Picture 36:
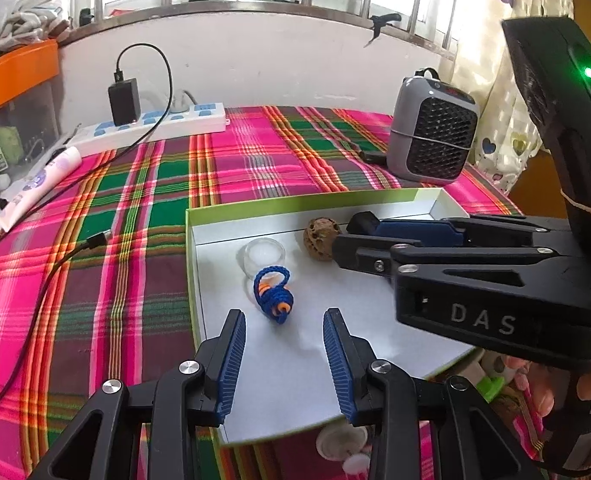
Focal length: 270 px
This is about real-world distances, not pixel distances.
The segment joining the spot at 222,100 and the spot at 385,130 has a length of 324 mm.
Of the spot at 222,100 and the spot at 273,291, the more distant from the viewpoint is the spot at 222,100.
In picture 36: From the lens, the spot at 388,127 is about 458 mm away.
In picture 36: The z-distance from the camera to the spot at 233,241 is 199 mm.
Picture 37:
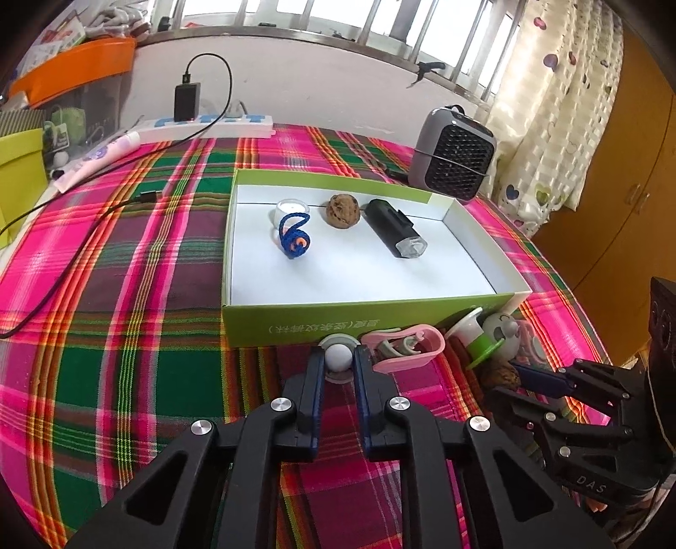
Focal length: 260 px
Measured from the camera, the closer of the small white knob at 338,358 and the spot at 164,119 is the small white knob at 338,358.
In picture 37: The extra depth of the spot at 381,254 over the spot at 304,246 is 37 mm.
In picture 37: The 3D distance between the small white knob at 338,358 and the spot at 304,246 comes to 89 mm.
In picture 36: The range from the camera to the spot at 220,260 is 185 mm.
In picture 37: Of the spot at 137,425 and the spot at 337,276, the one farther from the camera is the spot at 337,276.
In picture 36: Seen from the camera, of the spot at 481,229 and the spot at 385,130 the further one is the spot at 385,130.
